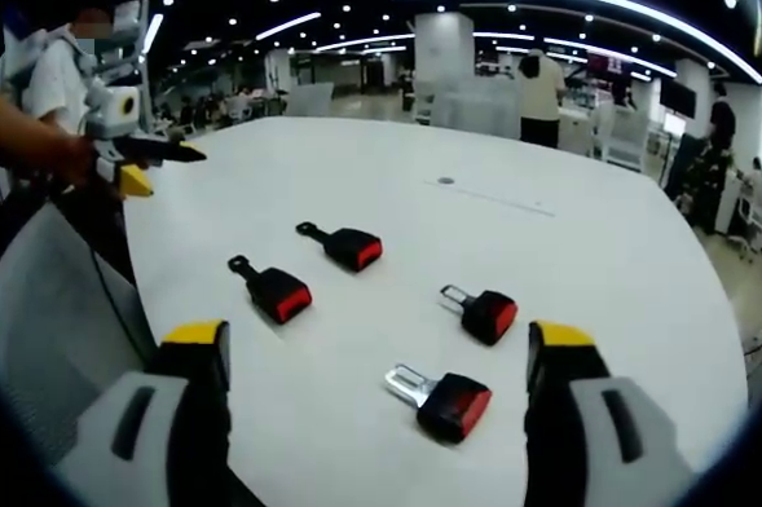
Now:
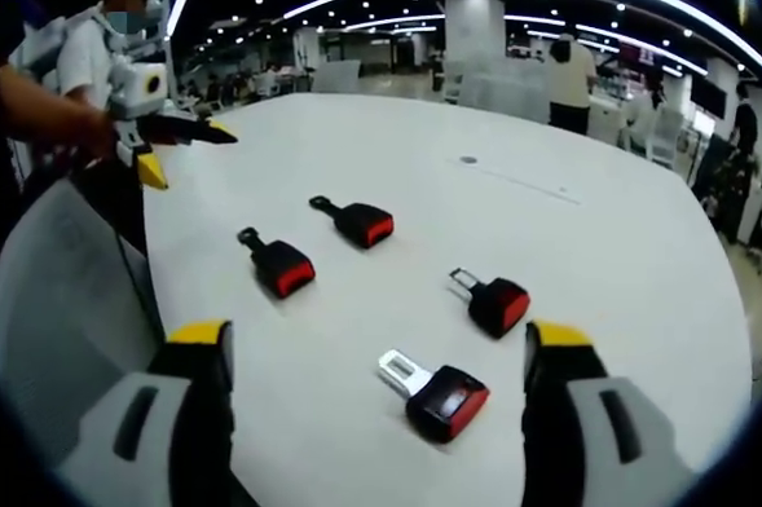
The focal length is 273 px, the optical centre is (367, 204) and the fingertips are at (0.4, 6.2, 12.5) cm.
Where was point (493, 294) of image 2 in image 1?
[483, 306]
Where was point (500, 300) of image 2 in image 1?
[490, 311]
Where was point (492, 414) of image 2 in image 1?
[496, 414]
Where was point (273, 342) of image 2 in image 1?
[277, 365]
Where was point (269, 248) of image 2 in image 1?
[263, 276]
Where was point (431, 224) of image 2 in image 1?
[416, 244]
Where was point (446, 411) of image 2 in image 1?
[457, 414]
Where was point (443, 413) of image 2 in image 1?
[453, 415]
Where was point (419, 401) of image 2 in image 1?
[430, 408]
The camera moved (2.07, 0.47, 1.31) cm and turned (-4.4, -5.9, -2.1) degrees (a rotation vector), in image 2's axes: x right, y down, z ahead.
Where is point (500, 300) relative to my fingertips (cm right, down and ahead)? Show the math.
Match in image 1: (490, 311)
Lens distortion: large, but it mostly cancels out here
With the camera's turn undone = (490, 311) rotated by (4.4, 5.9, 2.1) degrees = (518, 297)
Shift in x = 518 − 500 = 18 px
Pixels from centre = 518 − 367 = 151 px
Depth = (focal length × move right − pixels from centre × move ahead) ÷ shift = (273 × 2.07 − 151 × 1.31) ÷ 18 = (565.11 − 197.81) ÷ 18 = 367.3 ÷ 18 = 20.4 cm
Right of the camera ≈ 11.4 cm
Down from the camera ≈ 8.2 cm
Offset = (right, down, depth) − fingertips = (11.4, 8.2, 20.4) − (0.4, 6.2, 12.5) = (11.0, 2.0, 7.9) cm
Would closing now pinch that exact spot? no
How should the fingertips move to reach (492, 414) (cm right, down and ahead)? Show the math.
Match in image 1: (496, 414)
Lens distortion: too large to triangulate
Estimated depth ≈ 14.6 cm
Right of the camera ≈ 9.6 cm
Down from the camera ≈ 16.1 cm
Offset = (right, down, depth) − fingertips = (9.6, 16.1, 14.6) − (0.4, 6.2, 12.5) = (9.2, 9.9, 2.1) cm
Would closing now pinch that exact spot? no
